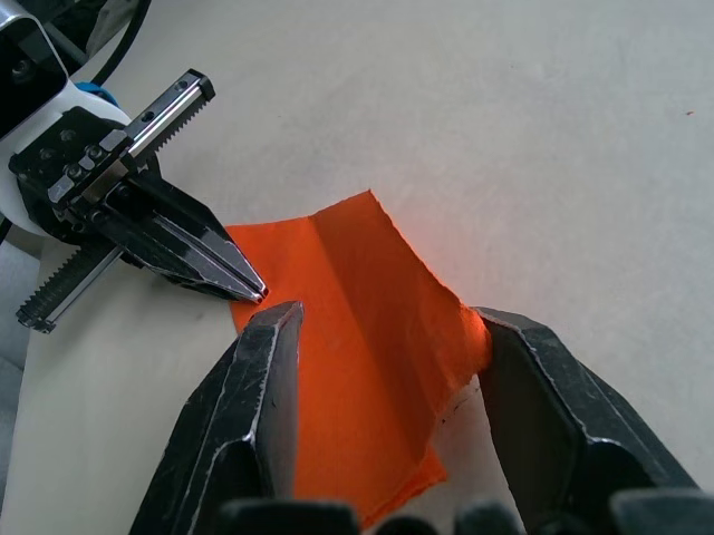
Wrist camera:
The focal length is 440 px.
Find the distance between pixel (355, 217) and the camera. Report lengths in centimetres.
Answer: 14.3 cm.
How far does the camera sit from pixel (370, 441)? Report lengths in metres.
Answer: 0.104 m.
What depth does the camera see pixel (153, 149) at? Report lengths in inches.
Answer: 6.5 in.
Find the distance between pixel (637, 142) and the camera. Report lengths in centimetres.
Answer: 12.3 cm.
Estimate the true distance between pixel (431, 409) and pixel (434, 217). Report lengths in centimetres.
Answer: 7.1 cm.
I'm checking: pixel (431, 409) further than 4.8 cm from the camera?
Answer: Yes.
